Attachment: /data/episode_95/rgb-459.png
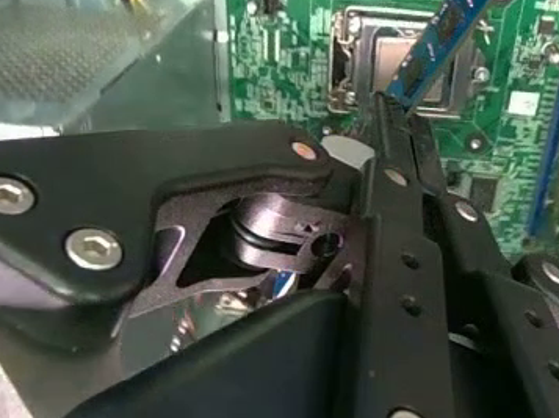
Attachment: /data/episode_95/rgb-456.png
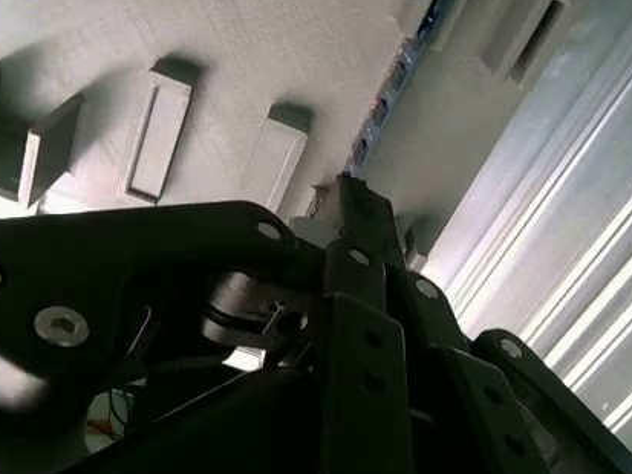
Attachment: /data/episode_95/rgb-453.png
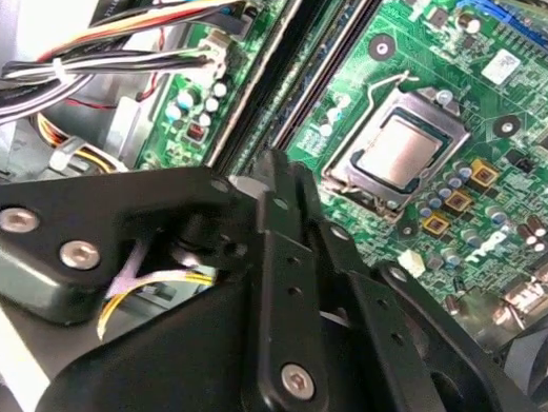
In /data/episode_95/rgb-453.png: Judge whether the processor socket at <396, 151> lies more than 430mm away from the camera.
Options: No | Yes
No
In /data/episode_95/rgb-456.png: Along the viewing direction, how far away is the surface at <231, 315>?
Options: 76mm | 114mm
114mm
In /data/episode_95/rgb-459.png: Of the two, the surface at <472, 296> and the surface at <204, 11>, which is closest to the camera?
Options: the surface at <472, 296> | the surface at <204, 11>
the surface at <472, 296>
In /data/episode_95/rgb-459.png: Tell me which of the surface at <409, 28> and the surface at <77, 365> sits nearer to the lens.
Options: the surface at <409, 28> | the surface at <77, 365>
the surface at <77, 365>
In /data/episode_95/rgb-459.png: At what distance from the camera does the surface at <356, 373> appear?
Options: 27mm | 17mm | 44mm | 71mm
71mm
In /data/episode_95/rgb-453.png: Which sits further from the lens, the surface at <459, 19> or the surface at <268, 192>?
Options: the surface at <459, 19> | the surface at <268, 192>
the surface at <459, 19>
